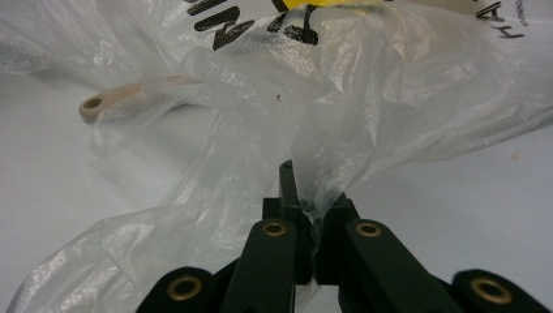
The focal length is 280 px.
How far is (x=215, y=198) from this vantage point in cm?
17.0

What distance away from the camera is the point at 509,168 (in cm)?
19.6

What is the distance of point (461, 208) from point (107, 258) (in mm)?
215

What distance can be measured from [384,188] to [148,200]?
0.493 ft

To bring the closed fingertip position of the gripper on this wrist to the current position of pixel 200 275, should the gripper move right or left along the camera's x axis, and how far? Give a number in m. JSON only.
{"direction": "left", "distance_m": 0.024}

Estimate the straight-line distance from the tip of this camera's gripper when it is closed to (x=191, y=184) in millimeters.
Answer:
89

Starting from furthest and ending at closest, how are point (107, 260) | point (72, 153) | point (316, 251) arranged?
1. point (72, 153)
2. point (107, 260)
3. point (316, 251)

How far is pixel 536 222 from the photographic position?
0.588ft

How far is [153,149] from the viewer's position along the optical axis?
0.19 meters

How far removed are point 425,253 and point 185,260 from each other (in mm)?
139

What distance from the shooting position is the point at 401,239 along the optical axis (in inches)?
6.74

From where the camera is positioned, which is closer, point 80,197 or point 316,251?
point 316,251

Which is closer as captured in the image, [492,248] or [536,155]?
[492,248]

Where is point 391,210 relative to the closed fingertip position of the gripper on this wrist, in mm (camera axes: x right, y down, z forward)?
(65, 28, 67)

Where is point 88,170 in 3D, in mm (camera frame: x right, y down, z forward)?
(-122, 9, 183)

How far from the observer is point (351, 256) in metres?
0.06

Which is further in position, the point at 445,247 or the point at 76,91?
the point at 76,91

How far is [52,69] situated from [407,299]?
28.3cm

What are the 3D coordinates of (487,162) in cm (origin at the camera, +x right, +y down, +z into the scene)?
(14.8, 0.4, 19.7)

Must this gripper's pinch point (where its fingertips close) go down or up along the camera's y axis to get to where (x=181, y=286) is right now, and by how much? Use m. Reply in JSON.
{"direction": "down", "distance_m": 0.019}

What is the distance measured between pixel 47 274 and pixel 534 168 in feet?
1.01

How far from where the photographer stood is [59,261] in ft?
0.50

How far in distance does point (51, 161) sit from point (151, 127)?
2.61 inches

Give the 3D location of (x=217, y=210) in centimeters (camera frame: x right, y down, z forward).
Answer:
(-3.5, 3.2, 16.8)

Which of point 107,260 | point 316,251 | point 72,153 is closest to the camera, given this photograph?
point 316,251

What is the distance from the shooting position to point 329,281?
0.08 metres

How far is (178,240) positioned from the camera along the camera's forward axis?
6.38 inches
